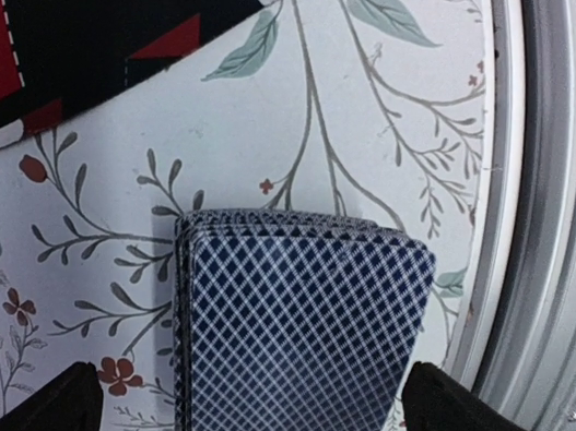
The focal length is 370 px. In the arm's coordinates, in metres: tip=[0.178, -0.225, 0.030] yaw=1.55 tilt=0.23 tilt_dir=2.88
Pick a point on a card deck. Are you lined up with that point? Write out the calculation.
Card deck: at (297, 334)
Spot straight below the gripper: (251, 386)
Error right in the image ≈ 0.012 m
Error up in the image ≈ 0.016 m
Image right, in the arm's axes = (cos(yaw), sin(yaw)) = (cos(1.55), sin(1.55)) = (0.021, 1.000)
Image up, in the arm's axes = (-sin(yaw), cos(yaw)) = (-1.000, 0.021)
Move = error right * image right + error up * image up = 0.012 * (0.021, 1.000) + 0.016 * (-1.000, 0.021) = (-0.016, 0.012) m
New position = tip + move = (0.178, -0.225) + (-0.016, 0.012) = (0.162, -0.213) m
Length of the move = sqrt((-0.016)^2 + 0.012^2) = 0.02000 m
Lined up (within 0.02 m)? 0.02000 >= 0.02, so no
